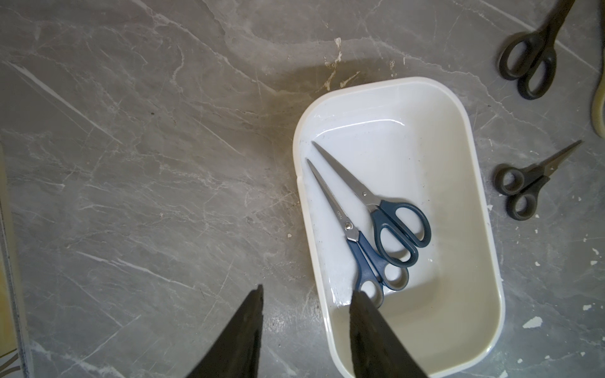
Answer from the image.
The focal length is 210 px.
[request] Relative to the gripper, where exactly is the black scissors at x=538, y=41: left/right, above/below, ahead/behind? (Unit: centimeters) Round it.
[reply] right by 29 cm, up by 12 cm, forward by 25 cm
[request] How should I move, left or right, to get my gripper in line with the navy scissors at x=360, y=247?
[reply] right
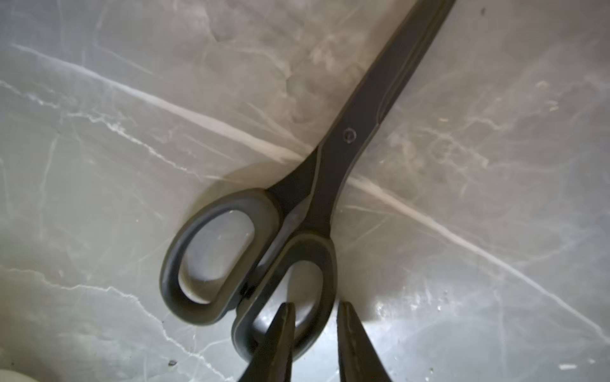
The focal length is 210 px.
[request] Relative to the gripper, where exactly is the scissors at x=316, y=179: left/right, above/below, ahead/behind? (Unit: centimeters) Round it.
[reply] right by 0 cm, up by 6 cm, forward by 1 cm
